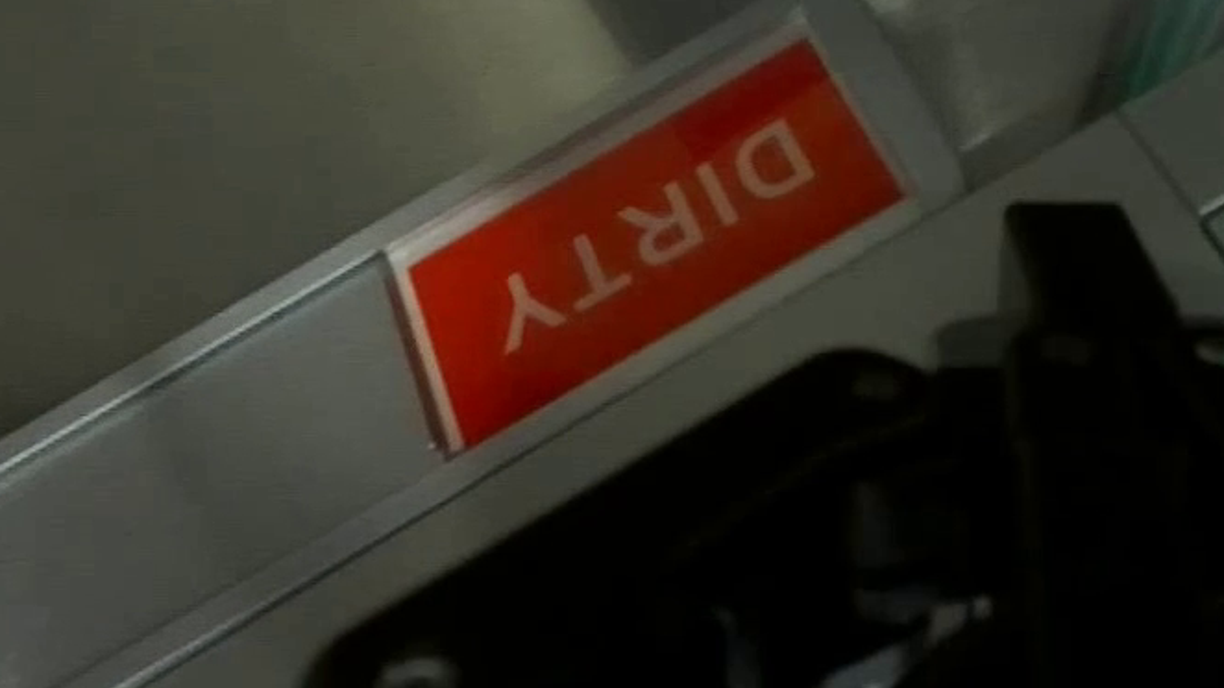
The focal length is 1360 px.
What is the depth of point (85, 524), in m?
0.210
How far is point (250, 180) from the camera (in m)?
0.243
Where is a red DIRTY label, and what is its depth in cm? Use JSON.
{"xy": [709, 198], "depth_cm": 20.8}
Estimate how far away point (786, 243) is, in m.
0.201
